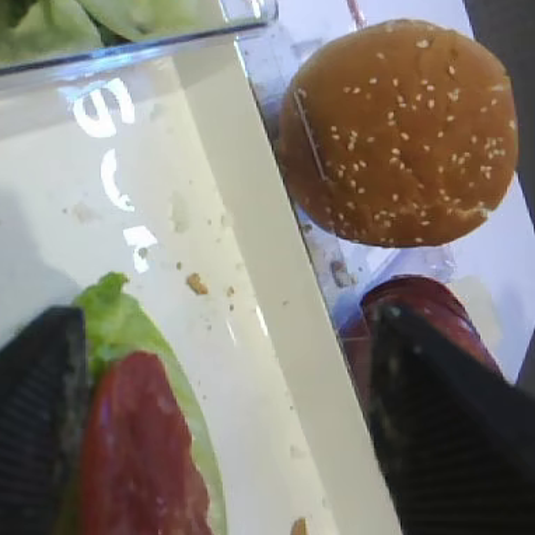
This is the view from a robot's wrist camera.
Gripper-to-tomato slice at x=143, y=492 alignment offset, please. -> left: 0.018 metres and down: 0.045 metres
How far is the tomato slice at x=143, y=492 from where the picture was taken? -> 0.149 metres
